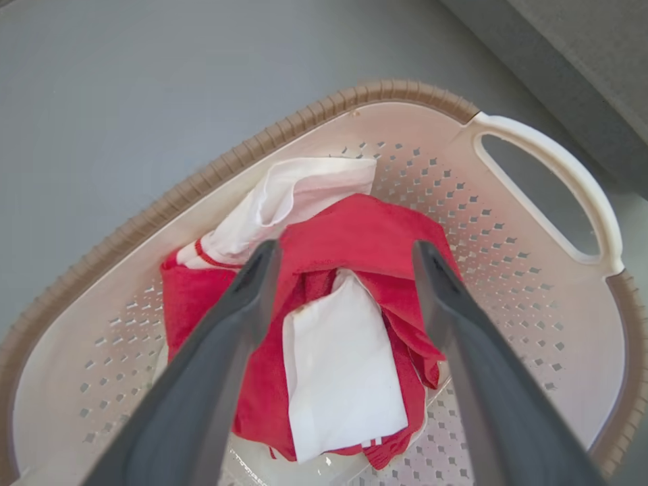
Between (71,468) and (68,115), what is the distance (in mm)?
283

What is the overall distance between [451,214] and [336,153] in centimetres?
9.1

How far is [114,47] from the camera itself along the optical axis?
0.309 meters

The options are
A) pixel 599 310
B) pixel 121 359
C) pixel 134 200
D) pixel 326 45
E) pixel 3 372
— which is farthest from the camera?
pixel 326 45

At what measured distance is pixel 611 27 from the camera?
0.192 m

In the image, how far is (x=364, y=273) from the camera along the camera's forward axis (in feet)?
0.603

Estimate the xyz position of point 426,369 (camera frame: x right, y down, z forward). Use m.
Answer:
(0.068, 0.083, 0.216)

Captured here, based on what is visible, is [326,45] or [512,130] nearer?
[512,130]

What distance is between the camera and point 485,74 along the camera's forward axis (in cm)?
35.3

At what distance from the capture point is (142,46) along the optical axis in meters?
0.313

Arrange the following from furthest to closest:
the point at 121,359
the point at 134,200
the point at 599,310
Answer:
the point at 134,200, the point at 121,359, the point at 599,310

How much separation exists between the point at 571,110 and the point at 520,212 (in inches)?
5.84

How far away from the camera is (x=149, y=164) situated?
0.957 feet

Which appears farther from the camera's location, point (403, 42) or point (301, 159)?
point (403, 42)

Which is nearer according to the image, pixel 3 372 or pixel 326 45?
pixel 3 372

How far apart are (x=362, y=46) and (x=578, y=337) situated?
331 mm

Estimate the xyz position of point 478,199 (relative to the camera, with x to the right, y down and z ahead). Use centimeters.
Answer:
(9.7, -2.8, 20.2)

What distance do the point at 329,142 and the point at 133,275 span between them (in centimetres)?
13.5

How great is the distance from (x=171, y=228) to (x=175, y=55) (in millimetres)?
236

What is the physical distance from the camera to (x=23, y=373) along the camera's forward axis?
143 millimetres

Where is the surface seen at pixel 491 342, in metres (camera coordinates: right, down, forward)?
(0.034, 0.020, 0.066)

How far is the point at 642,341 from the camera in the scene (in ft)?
0.482

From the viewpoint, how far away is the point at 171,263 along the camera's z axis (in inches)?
7.41
